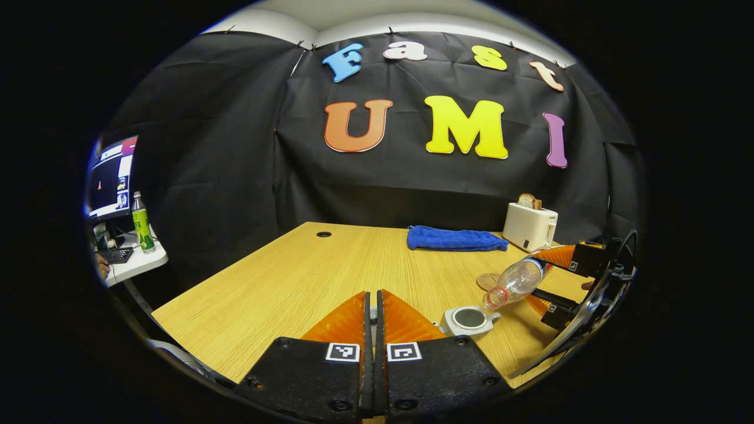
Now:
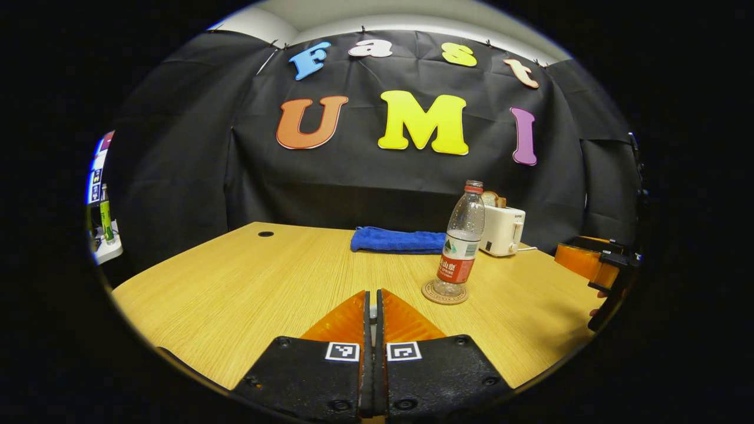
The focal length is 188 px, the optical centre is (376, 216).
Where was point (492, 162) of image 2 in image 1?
[528, 165]
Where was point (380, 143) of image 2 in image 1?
[428, 148]
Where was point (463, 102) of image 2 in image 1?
[501, 108]
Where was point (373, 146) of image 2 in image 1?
[421, 150]
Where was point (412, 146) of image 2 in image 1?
[457, 150]
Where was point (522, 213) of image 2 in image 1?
[555, 215]
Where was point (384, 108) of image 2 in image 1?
[429, 113]
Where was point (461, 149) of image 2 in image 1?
[502, 154]
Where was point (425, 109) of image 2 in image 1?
[467, 115]
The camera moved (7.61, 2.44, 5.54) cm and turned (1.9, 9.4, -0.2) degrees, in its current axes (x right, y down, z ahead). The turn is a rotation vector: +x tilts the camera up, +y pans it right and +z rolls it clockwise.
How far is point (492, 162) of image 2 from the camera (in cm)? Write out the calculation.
In image 1: (528, 165)
Lens distortion: too large to triangulate
Depth ≈ 59.9 cm
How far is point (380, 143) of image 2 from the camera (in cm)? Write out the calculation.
In image 1: (428, 148)
Lens distortion: too large to triangulate
Depth ≈ 63.6 cm
